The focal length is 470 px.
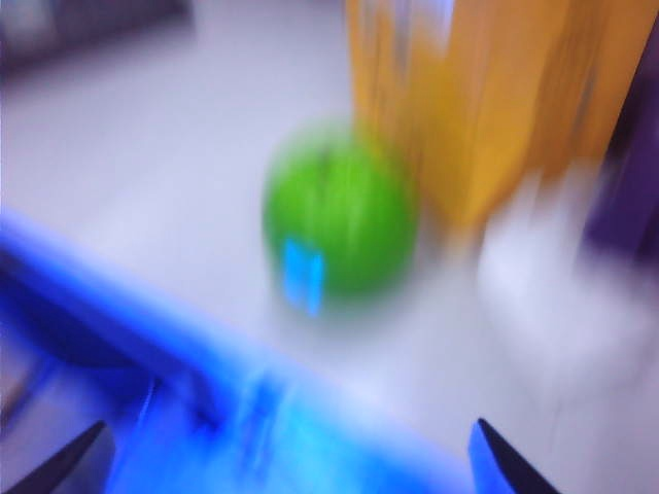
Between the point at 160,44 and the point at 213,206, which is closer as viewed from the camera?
the point at 213,206

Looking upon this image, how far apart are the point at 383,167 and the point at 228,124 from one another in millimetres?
187

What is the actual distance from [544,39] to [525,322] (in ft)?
0.426

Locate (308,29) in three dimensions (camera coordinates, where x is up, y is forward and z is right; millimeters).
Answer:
(204, 443, -25)

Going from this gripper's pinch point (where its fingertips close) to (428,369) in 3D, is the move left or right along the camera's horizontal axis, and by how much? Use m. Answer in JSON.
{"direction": "right", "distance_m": 0.053}

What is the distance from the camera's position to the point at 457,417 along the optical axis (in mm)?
207

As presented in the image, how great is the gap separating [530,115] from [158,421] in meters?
0.219

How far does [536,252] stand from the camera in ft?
0.841

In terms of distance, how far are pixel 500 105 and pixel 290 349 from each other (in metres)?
0.152

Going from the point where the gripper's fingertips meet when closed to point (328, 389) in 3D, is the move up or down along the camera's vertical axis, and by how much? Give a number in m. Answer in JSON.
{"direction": "down", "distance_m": 0.031}

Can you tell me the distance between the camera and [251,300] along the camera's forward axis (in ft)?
0.845

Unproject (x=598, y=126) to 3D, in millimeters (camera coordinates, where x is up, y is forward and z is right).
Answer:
(62, 246, 138)

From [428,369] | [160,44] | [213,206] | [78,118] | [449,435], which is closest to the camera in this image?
[449,435]

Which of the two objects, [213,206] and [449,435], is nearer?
[449,435]

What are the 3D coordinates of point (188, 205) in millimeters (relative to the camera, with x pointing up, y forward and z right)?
(27, 309, -97)

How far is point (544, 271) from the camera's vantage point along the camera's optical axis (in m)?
0.250

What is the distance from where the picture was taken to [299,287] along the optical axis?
0.243 meters

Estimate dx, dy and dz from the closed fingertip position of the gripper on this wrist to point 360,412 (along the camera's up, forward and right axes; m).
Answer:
(-0.038, 0.116, 0.020)

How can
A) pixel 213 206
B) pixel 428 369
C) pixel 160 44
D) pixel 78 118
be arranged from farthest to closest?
1. pixel 160 44
2. pixel 78 118
3. pixel 213 206
4. pixel 428 369

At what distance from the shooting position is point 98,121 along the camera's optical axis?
1.238 feet

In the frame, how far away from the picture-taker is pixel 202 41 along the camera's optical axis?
0.446 meters

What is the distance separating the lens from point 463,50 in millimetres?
204

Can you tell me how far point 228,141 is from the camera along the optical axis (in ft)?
1.145

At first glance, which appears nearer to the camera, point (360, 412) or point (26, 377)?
point (360, 412)

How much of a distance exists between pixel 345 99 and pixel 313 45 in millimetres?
89

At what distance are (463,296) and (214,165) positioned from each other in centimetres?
19.5

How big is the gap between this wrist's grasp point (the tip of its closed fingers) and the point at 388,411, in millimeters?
125
